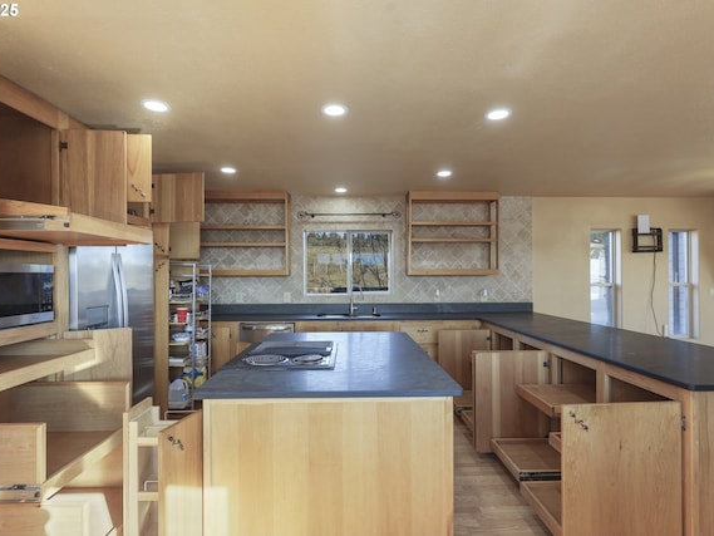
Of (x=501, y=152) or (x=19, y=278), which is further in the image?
(x=501, y=152)

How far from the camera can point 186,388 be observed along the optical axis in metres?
3.66

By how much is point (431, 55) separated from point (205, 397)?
1.63 metres

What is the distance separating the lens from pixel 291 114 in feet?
7.50

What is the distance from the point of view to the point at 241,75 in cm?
184

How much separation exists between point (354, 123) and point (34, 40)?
1514 millimetres

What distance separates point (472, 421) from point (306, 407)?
1.93 metres

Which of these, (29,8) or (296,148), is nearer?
(29,8)

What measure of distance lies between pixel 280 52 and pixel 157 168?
2400mm

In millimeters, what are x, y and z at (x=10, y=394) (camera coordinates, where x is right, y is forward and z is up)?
(-1679, 1929, -615)

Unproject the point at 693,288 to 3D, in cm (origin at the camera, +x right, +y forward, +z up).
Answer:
(418, 481, -25)

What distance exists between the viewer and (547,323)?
3.51m

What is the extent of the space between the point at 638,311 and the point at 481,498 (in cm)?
376

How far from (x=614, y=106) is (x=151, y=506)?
309 cm

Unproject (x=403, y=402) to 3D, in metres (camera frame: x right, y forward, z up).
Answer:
(0.18, 1.50, -0.51)

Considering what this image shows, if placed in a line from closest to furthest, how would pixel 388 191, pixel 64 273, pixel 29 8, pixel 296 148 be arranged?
1. pixel 29 8
2. pixel 64 273
3. pixel 296 148
4. pixel 388 191

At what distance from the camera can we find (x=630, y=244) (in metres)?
4.72

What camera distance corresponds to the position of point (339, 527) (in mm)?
1483

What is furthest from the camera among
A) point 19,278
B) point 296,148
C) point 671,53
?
point 296,148

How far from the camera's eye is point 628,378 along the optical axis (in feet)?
6.30

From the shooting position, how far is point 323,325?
13.6 ft

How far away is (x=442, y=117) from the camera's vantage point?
91.4 inches

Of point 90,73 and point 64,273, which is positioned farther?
point 64,273
